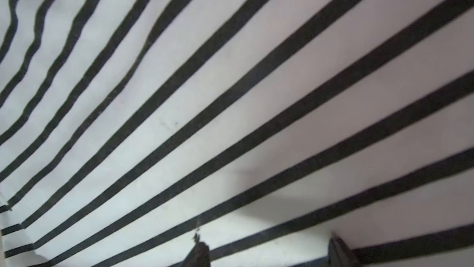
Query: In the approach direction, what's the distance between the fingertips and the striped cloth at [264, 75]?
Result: 2.6 centimeters.
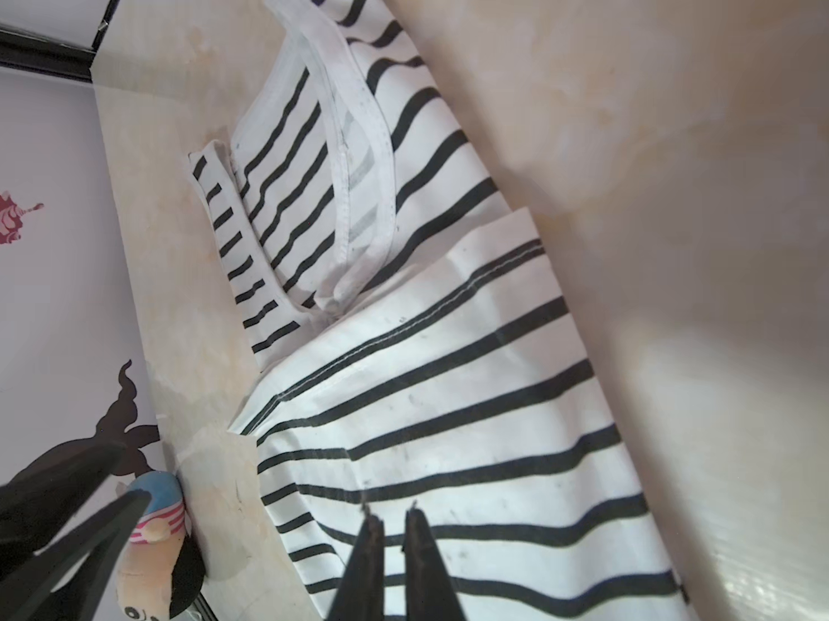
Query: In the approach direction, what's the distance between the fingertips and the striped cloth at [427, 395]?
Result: 5.4 centimeters.
